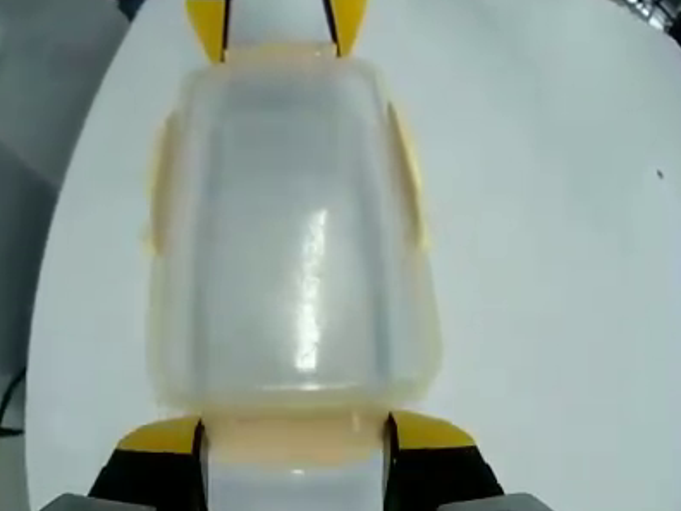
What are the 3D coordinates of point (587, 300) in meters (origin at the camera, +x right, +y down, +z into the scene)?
(0.186, 0.035, 0.224)

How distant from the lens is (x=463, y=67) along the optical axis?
11.68 inches

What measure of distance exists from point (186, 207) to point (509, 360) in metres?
0.215

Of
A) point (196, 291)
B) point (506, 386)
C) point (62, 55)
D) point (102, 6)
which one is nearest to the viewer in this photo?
point (196, 291)

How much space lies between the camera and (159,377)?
184 mm

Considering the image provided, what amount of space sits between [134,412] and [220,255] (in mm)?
112

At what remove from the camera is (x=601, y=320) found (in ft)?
0.721

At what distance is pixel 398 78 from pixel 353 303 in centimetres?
20.6

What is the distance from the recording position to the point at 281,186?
19.7cm

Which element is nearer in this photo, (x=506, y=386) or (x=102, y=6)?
(x=506, y=386)

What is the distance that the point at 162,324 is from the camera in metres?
0.187

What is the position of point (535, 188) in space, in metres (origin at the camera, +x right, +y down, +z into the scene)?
(0.155, -0.050, 0.253)

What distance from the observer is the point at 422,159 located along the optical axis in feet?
0.824

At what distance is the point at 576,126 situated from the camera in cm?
28.9

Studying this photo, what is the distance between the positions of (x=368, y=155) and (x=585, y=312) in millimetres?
194

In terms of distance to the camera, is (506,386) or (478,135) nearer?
(506,386)

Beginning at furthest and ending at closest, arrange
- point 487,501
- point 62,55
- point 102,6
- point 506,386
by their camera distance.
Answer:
1. point 102,6
2. point 62,55
3. point 506,386
4. point 487,501

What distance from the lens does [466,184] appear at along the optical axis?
0.810ft

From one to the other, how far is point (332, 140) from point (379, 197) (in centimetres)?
4.5

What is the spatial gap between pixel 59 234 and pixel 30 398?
124 mm

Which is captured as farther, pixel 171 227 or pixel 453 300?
pixel 453 300

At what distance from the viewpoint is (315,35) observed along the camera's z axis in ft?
0.967

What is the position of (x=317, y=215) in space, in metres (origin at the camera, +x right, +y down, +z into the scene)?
(-0.012, -0.021, 0.193)
